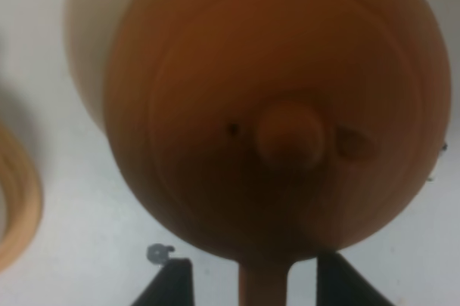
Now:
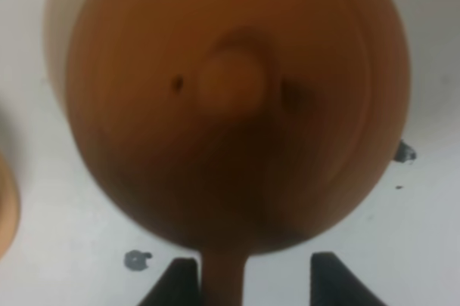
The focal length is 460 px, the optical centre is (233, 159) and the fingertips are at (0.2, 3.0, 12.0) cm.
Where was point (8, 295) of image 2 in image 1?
[31, 289]
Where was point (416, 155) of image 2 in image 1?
[447, 147]
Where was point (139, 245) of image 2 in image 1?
[161, 240]
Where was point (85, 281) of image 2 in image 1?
[107, 275]
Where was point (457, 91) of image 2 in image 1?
out of view
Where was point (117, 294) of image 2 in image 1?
[139, 288]
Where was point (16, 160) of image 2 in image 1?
[38, 154]
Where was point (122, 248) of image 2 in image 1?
[144, 242]
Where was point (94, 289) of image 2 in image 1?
[116, 283]
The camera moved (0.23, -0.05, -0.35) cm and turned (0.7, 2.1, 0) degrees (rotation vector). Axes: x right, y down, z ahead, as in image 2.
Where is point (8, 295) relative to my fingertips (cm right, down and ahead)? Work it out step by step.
In image 1: (31, 289)
Lens distortion: small
Corrected for the turn = (31, 289) rotated by (-0.7, -2.1, 0) degrees = (10, 297)
Shift in x = 10 - 8 = 2 px, too small to triangulate
Estimated depth: about 18.4 cm
Right of the camera = (x - centre x) * depth / focal length = (8 - 233) * 18.4 / 460 = -9.0 cm
Down from the camera = (y - centre y) * depth / focal length = (295 - 159) * 18.4 / 460 = 5.4 cm
Offset = (right, down, depth) - fingertips = (-9.0, 5.4, 18.4) - (0.2, 3.0, 12.0) = (-9.2, 2.4, 6.4) cm
Between the fingers? no
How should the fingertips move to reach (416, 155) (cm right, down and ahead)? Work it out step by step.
In image 1: (447, 147)
Lens distortion: small, but the parallax is too slight for a reliable depth
Estimated depth: about 17.3 cm
Right of the camera = (x - centre x) * depth / focal length = (416 - 233) * 17.3 / 460 = 6.9 cm
Down from the camera = (y - centre y) * depth / focal length = (155 - 159) * 17.3 / 460 = -0.2 cm
Offset = (right, down, depth) - fingertips = (6.9, -0.2, 17.3) - (0.2, 3.0, 12.0) = (6.7, -3.2, 5.3) cm
Between the fingers? no
